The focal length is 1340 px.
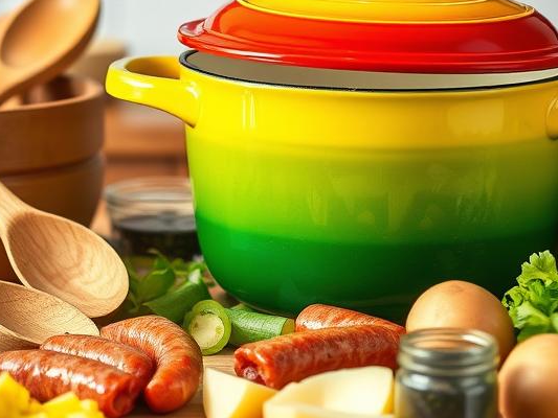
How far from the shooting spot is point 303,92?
3.57ft

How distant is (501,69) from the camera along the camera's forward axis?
43.1 inches

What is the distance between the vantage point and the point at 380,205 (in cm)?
112

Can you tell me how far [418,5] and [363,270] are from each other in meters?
0.23

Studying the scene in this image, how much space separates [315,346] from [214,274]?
0.23 metres

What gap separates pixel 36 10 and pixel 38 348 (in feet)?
1.57

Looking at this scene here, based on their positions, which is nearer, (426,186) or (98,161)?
(426,186)

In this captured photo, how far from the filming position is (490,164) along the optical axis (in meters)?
1.12

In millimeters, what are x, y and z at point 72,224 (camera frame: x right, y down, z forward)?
(-184, 14, 1191)

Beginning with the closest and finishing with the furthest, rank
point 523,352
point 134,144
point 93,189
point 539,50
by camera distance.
point 523,352
point 539,50
point 93,189
point 134,144

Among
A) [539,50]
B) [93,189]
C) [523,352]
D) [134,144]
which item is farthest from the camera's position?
[134,144]

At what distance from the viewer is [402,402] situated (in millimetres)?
894

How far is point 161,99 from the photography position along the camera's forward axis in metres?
1.19

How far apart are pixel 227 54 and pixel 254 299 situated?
0.23 meters

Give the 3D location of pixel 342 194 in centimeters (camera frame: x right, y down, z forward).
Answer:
(5, -1, 112)

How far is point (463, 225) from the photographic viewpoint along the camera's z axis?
3.71 ft

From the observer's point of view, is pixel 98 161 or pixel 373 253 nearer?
pixel 373 253

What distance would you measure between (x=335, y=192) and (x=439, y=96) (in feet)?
0.39

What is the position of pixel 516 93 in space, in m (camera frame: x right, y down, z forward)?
(0.20, -0.10, 1.11)

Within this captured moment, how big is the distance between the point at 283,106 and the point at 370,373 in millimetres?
260

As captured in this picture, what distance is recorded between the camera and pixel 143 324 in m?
1.10

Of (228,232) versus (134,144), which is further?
(134,144)

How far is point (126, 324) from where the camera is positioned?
1.11 metres
